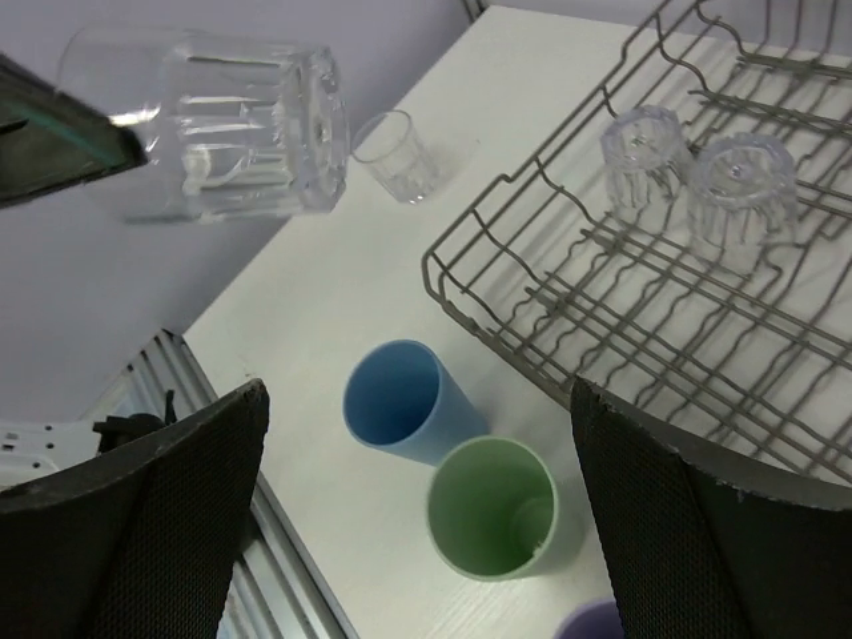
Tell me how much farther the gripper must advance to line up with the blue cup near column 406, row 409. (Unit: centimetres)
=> Around 16.0 centimeters to go.
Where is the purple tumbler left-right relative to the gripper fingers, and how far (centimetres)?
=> About 9.6 centimeters right, I think.
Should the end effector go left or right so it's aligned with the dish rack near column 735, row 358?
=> Right, judging by the image.
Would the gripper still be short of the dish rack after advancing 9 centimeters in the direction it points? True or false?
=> True.
